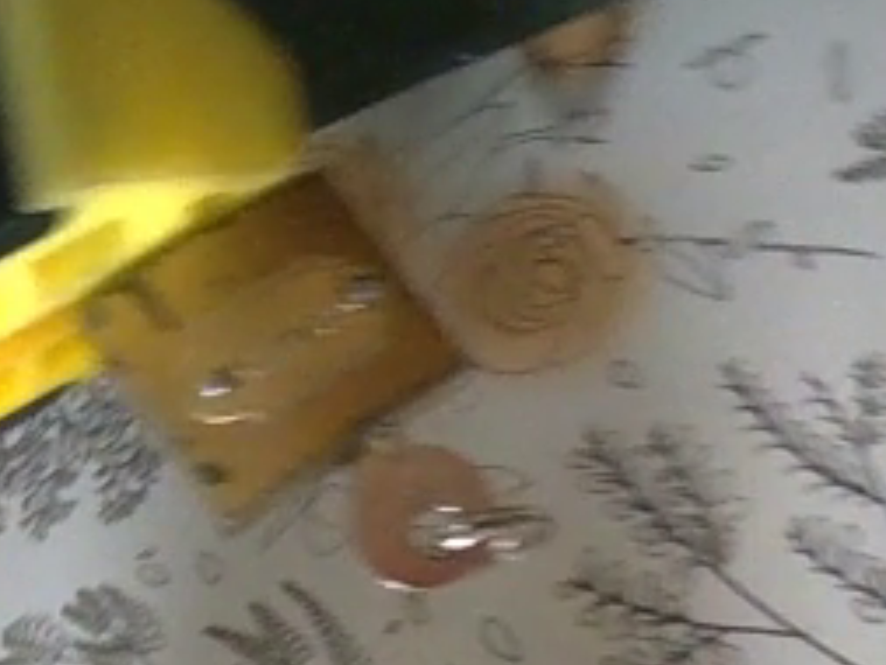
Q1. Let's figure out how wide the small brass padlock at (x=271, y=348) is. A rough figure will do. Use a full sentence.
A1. Width-wise, the small brass padlock at (x=271, y=348) comes in at 3 centimetres.

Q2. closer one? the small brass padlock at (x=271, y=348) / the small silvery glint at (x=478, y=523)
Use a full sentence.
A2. Weighing the small brass padlock at (x=271, y=348) against the small silvery glint at (x=478, y=523) for camera distance, the nearer is the small brass padlock.

